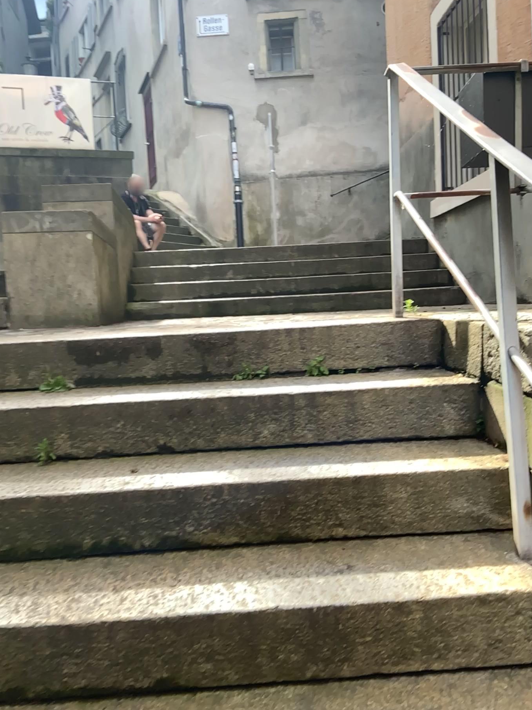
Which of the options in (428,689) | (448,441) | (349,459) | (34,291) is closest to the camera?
(428,689)

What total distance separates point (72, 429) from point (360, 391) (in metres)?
0.87

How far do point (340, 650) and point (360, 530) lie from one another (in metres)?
0.35

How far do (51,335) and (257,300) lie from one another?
280cm

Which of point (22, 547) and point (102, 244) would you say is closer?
point (22, 547)

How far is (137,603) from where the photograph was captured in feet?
4.31

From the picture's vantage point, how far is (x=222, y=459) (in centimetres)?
177

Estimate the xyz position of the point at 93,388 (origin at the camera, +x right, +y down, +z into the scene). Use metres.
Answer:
(-0.57, 0.11, 2.06)

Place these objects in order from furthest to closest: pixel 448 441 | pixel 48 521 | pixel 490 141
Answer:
pixel 448 441, pixel 48 521, pixel 490 141

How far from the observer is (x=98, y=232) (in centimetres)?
374

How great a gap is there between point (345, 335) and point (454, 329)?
1.23 feet

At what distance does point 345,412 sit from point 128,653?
91 centimetres

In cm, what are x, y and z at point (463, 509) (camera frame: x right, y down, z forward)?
(51, 39, 161)

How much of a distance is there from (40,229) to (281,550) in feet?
9.04

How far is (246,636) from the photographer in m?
1.28

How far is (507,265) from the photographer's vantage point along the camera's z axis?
1416mm

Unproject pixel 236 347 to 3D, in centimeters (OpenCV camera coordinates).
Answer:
(-10, -3, 218)

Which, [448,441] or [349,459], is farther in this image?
[448,441]

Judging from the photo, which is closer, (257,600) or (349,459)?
(257,600)

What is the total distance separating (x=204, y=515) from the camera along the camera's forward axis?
158 centimetres

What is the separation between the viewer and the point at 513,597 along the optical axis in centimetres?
131

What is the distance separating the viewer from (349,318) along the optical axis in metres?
2.27

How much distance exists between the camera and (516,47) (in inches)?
154
